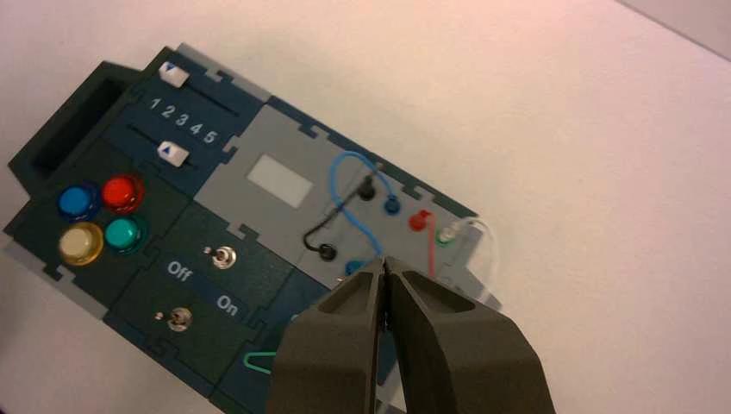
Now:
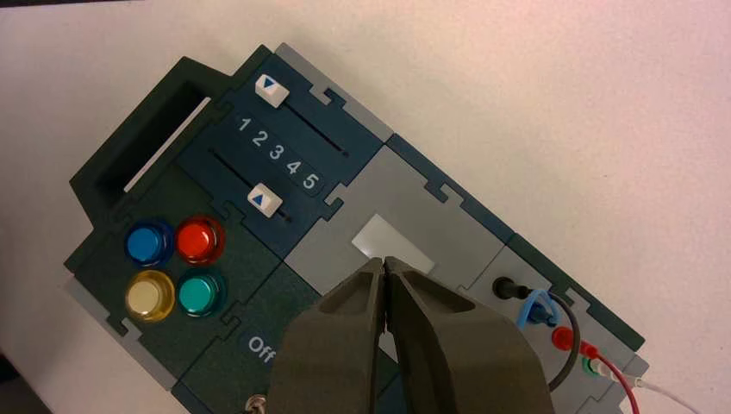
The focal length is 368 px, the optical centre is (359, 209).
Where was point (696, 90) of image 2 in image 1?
[515, 57]
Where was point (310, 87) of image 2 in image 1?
[205, 71]
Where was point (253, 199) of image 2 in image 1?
[162, 151]
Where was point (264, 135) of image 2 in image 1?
[171, 109]
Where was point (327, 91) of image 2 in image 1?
[218, 72]
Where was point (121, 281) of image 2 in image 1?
[55, 235]
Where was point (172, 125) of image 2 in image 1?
[98, 114]
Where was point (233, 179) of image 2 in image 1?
[148, 144]
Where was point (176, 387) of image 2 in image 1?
[107, 316]
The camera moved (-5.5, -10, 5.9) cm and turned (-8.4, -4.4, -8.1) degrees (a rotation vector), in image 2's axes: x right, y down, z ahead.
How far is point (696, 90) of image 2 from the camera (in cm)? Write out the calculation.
Same point in image 1: (515, 57)
Lens distortion: small
Without the rotation = (515, 57) rotated by (8.4, 4.4, 8.1) degrees = (589, 11)
Disparity in x = 589 - 696 = -107 px
Pixels from centre = 589 - 359 = 230 px
Depth = (focal length * move right - pixels from centre * move ahead) / disparity = (368 * (-5.5) - 230 * 5.9) / (-107) = (-2024 - 1357) / (-107) = -3381 / (-107) = 31.6 cm
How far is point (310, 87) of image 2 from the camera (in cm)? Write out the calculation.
Same point in image 1: (205, 71)
Lens distortion: small
Without the rotation = (205, 71) rotated by (8.4, 4.4, 8.1) degrees = (253, -9)
Disparity in y = -9 - 87 = -96 px
Pixels from centre = -9 - 209 = -218 px
Depth = (focal length * move down - pixels from centre * move ahead) / disparity = (368 * (-10) - (-218) * 5.9) / (-96) = (-3680 - (-1286.2)) / (-96) = -2393.8 / (-96) = 24.9 cm
